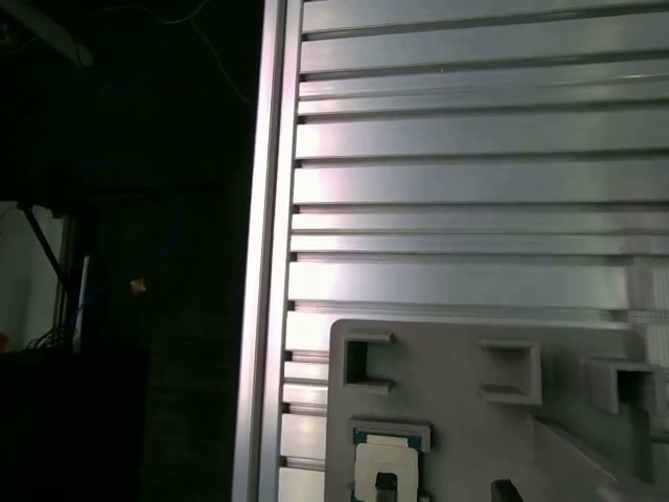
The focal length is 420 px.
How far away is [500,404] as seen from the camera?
0.309 m

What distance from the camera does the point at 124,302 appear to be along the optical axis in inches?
52.23

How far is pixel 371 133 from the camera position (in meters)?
0.326

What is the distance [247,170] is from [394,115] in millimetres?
1087

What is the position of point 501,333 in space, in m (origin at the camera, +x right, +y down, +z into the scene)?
(0.125, 0.057, 0.310)

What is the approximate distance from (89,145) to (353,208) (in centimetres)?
139.5

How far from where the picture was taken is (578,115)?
318 mm

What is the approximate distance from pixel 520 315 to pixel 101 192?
142.6 cm

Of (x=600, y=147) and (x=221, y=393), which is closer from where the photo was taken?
(x=600, y=147)

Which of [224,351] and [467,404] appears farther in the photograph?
[224,351]

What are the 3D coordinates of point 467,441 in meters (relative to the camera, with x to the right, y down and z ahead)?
(0.099, 0.138, 0.308)

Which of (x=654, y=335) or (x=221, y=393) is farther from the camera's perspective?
(x=221, y=393)

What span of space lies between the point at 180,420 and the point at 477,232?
1257 millimetres

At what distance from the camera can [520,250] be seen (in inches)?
12.43

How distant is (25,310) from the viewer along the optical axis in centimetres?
126.1

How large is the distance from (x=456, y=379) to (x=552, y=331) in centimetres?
8.2

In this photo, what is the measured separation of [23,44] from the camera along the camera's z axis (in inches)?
55.73

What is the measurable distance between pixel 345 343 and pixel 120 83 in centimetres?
146.1

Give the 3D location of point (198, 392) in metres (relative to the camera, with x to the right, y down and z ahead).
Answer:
(-0.428, 0.423, 1.289)

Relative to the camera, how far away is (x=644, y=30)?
318 millimetres

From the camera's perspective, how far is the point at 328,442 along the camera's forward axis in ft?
1.007
